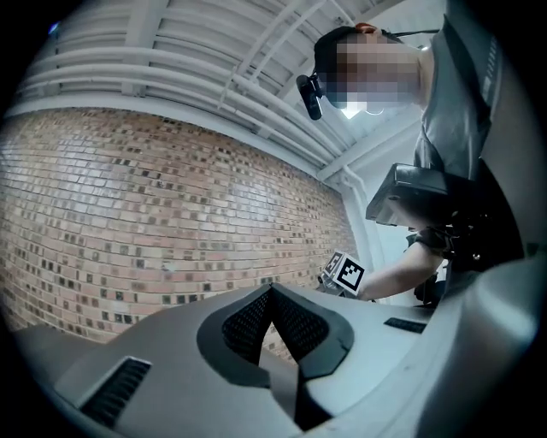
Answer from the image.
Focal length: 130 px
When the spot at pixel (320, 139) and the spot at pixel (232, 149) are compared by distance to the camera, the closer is the spot at pixel (232, 149).
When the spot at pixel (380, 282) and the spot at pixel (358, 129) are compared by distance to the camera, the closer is the spot at pixel (380, 282).
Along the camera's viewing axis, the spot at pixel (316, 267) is 1.23 metres out.
